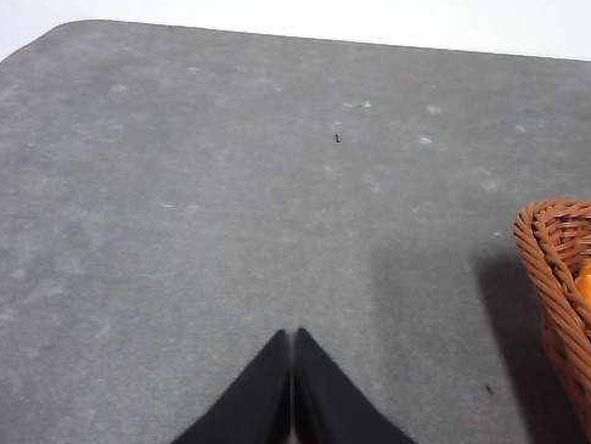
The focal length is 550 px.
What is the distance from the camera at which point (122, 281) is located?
0.316 metres

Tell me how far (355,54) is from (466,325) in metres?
0.468

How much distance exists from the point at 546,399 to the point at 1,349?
0.263 metres

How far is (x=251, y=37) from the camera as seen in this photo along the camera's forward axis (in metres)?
0.715

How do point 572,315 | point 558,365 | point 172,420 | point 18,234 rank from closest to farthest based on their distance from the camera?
1. point 572,315
2. point 172,420
3. point 558,365
4. point 18,234

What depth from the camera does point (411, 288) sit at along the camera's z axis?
1.075 ft

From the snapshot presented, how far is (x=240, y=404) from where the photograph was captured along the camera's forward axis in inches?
3.61

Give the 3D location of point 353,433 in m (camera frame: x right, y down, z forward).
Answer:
(0.009, 0.031, 0.083)

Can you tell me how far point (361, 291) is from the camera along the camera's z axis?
324 mm

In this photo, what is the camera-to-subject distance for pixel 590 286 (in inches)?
10.26

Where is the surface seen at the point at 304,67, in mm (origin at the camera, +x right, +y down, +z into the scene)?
(11, -178, 632)

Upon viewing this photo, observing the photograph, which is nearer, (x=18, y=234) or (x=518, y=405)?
(x=518, y=405)

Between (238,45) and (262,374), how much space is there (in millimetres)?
633

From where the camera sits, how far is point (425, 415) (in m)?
0.257

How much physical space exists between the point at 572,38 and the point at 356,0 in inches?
11.14

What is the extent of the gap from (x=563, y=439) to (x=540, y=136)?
338 mm

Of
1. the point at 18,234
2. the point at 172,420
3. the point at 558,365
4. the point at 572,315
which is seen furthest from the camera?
the point at 18,234

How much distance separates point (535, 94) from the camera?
607 mm

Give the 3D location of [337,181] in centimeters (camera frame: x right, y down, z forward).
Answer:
(3.2, -3.1, 42.5)

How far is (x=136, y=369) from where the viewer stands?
26.6 cm

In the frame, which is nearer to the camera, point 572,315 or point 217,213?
point 572,315

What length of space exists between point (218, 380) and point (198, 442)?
18.9 cm

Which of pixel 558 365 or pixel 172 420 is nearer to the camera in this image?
pixel 172 420
